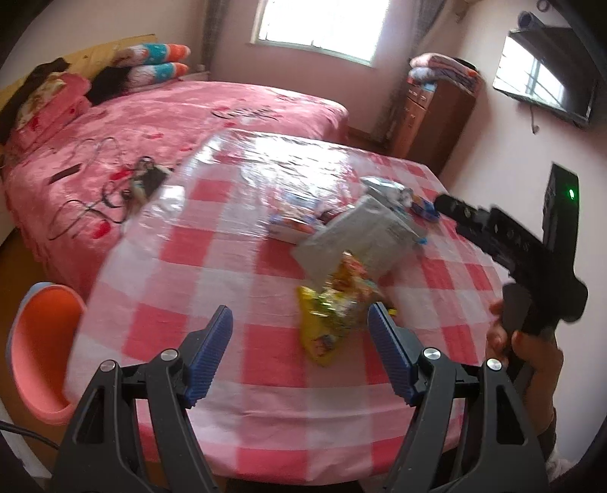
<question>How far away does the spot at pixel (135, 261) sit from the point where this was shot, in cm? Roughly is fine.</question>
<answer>20 centimetres</answer>
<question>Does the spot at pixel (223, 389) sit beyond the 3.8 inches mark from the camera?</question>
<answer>Yes</answer>
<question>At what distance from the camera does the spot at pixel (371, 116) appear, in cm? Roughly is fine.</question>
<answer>222 centimetres</answer>
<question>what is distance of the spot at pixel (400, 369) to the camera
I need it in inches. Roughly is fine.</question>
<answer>3 inches</answer>
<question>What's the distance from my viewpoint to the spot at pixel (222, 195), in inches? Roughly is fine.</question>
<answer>13 inches</answer>
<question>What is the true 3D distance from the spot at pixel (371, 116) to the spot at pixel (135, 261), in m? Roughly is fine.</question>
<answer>2.68 metres</answer>
